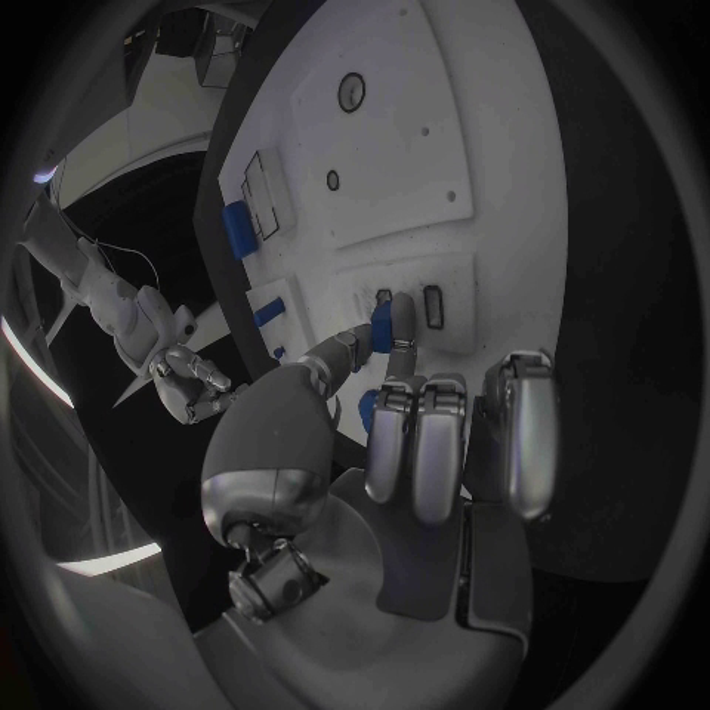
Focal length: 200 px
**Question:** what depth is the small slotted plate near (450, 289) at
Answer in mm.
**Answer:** 104 millimeters

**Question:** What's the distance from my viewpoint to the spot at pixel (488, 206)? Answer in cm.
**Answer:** 7.8 centimeters

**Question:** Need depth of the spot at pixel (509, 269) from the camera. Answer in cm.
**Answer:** 8.5 centimeters

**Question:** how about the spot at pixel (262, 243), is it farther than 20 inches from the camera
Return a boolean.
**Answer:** false

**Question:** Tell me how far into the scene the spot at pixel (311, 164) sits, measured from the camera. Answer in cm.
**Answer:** 12.2 centimeters

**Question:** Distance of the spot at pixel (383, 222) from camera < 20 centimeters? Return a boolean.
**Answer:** true

